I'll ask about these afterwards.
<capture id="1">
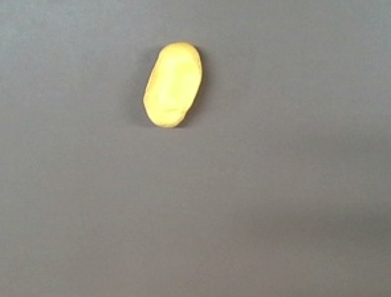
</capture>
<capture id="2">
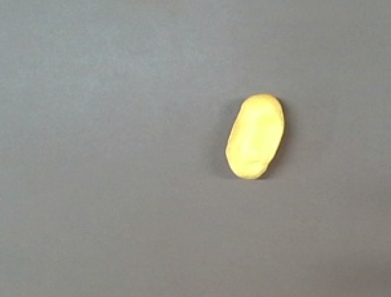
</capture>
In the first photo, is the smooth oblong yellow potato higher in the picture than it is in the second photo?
Yes
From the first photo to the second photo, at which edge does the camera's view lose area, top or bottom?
Bottom
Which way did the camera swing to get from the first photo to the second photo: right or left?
Left
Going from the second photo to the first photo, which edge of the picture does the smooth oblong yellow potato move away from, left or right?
Right
